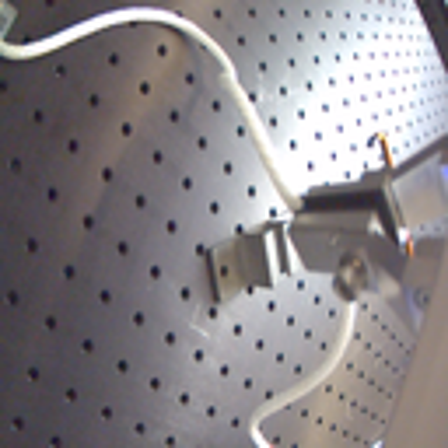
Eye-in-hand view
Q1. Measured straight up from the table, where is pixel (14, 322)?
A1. 0.0 inches

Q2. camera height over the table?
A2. 8.4 inches

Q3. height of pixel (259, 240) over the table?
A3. 0.9 inches

